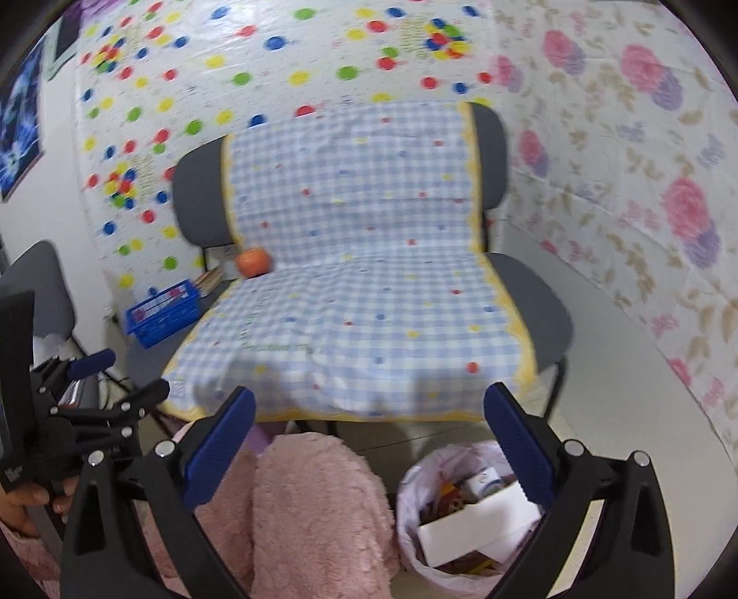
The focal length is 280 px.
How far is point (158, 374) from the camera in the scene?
0.381 metres

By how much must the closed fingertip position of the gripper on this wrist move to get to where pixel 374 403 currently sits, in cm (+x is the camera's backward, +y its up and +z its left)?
(-22.5, -8.3, -0.7)

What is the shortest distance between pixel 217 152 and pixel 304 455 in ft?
2.218

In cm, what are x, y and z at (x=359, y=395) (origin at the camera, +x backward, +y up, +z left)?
(-35.6, -10.8, 1.1)

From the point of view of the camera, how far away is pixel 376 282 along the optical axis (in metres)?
0.518

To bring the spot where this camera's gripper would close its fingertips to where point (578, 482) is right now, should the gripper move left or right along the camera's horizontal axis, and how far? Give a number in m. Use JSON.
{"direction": "right", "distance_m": 0.052}

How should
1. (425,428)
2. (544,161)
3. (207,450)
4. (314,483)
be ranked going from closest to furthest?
1. (207,450)
2. (314,483)
3. (544,161)
4. (425,428)

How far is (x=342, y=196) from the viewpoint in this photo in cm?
57.4

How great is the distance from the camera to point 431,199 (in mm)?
571

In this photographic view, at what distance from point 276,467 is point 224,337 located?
0.262m

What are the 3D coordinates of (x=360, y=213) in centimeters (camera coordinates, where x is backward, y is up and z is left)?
(-59.4, 21.3, 1.8)

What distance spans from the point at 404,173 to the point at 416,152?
5.5 centimetres

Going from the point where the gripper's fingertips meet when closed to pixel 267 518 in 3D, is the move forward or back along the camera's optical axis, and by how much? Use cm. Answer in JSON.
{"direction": "forward", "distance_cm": 8.4}

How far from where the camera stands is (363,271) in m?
0.560

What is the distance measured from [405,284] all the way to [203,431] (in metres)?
0.461

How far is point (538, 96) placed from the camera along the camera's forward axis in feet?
1.569

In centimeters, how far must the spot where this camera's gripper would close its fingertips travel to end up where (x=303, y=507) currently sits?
19.4

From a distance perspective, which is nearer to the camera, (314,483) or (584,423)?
(314,483)

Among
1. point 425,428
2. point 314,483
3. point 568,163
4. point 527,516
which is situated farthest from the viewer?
point 425,428

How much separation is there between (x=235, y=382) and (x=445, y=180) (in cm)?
55.1

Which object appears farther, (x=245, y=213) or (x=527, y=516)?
(x=245, y=213)

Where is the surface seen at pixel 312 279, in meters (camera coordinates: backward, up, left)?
(-0.555, 0.063, 0.110)

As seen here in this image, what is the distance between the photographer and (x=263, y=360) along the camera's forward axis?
1.227ft

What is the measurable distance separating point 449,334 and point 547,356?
0.147 m

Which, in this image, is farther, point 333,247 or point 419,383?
point 333,247

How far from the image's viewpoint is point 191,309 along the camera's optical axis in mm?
485

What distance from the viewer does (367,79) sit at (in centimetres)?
54.0
